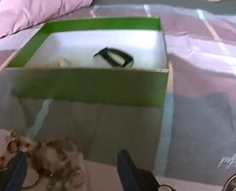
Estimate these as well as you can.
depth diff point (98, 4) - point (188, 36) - 24.1 centimetres
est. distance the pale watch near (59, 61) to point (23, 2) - 38.9 centimetres
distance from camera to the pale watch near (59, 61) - 35.5 centimetres
